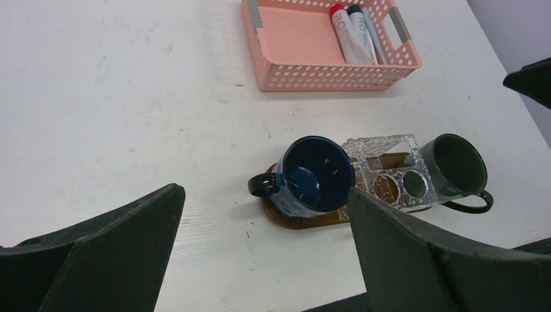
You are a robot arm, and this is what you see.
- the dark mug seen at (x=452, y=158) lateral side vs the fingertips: right
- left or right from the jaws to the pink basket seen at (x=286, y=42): right
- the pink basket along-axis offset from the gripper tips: 17 in
